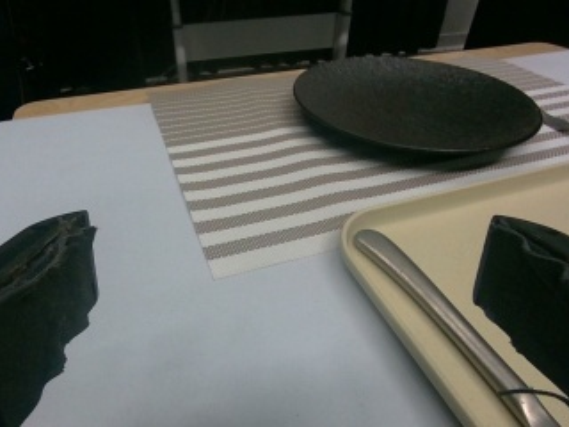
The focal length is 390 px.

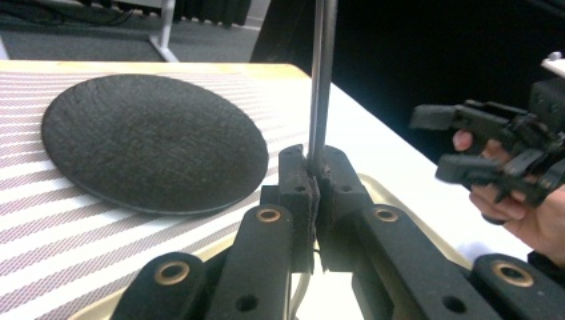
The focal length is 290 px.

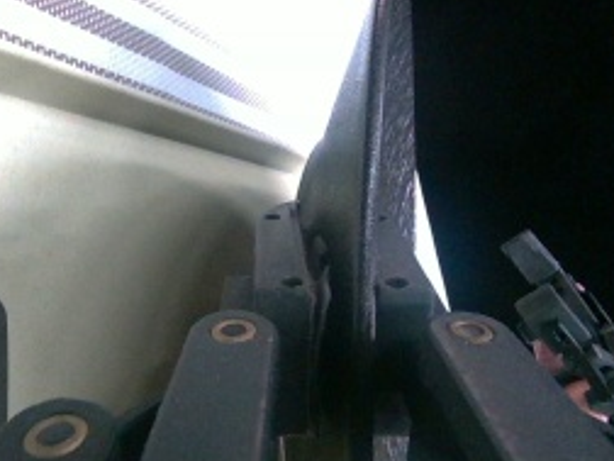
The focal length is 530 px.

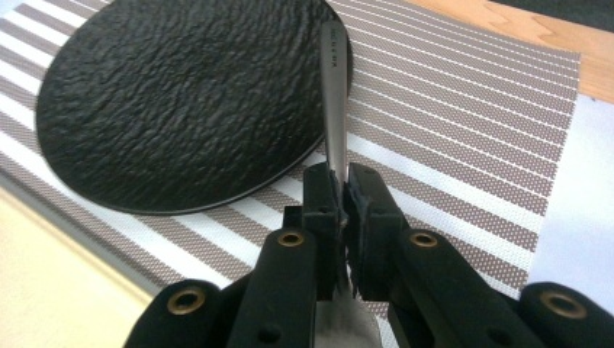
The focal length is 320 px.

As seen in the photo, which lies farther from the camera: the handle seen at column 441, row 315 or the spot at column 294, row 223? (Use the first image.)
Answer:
the spot at column 294, row 223
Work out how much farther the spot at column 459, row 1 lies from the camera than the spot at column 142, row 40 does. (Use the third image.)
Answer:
~1037 millimetres
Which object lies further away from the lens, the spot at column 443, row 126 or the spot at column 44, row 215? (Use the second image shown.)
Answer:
the spot at column 443, row 126
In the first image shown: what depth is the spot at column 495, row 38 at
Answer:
~1395 millimetres
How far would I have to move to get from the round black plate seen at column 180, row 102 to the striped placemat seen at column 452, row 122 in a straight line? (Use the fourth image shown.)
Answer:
~182 millimetres
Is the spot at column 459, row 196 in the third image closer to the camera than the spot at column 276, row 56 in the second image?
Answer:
yes
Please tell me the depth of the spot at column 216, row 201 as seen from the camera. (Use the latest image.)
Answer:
~164 millimetres
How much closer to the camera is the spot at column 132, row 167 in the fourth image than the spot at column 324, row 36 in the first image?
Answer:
1659 millimetres
